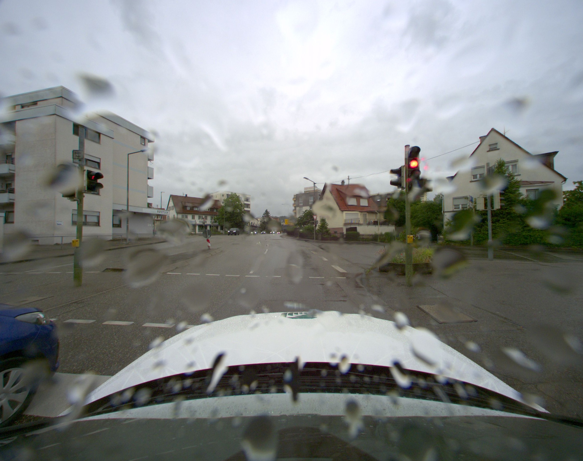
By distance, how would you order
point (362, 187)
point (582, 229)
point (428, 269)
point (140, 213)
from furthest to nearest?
point (362, 187) > point (140, 213) > point (582, 229) > point (428, 269)

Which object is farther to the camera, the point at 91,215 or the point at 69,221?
the point at 91,215

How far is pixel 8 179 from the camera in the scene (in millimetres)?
22016

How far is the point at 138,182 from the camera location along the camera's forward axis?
30114mm

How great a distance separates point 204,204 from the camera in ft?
256

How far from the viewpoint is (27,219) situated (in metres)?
20.7

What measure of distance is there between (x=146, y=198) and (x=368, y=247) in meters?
31.1

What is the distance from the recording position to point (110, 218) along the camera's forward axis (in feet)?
81.1

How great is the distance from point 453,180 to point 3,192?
44662mm

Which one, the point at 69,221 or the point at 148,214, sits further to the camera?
the point at 148,214

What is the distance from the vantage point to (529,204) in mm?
17441

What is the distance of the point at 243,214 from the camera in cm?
7585

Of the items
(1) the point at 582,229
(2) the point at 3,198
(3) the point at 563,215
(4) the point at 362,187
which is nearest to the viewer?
(1) the point at 582,229

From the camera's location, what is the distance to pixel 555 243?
1634cm

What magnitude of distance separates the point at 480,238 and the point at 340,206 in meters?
17.1

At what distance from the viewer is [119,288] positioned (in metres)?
5.60

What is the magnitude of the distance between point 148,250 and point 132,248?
3087 millimetres

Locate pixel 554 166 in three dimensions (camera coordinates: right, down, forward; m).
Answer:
(22.36, -5.33, 18.88)

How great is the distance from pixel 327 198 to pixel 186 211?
2122 inches

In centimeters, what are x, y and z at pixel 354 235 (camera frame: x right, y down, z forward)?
(797, 87, 2939)

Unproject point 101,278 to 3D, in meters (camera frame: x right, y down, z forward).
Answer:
(-5.76, 1.45, 6.48)

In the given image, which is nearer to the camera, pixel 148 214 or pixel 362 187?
pixel 148 214

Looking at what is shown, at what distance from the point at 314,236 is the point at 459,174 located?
1818 cm
